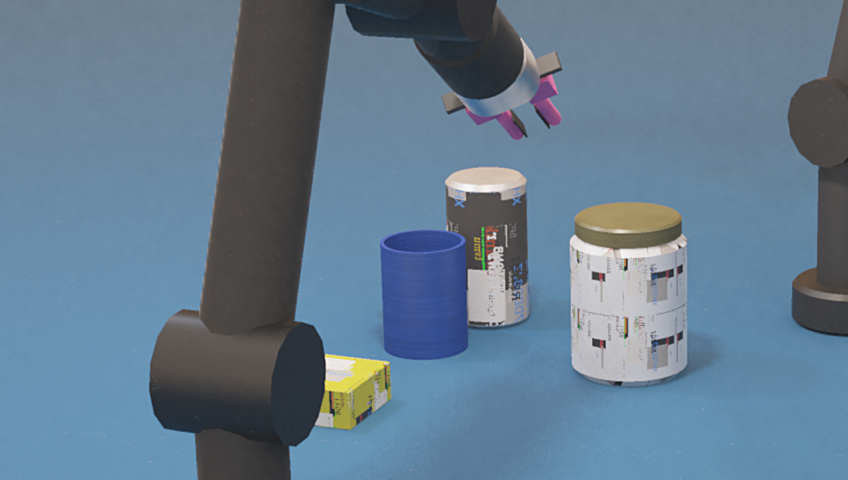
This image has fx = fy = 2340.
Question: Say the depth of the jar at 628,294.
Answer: Approx. 1.74 meters

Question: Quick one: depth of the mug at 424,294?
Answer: Approx. 1.83 meters

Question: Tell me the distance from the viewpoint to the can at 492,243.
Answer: Approx. 1.88 meters

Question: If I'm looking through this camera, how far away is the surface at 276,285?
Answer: Approx. 1.30 meters

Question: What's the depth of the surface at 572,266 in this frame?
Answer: Approx. 1.77 meters

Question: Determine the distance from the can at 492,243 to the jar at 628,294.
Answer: Approx. 0.18 meters

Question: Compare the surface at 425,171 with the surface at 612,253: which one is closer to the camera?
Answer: The surface at 612,253

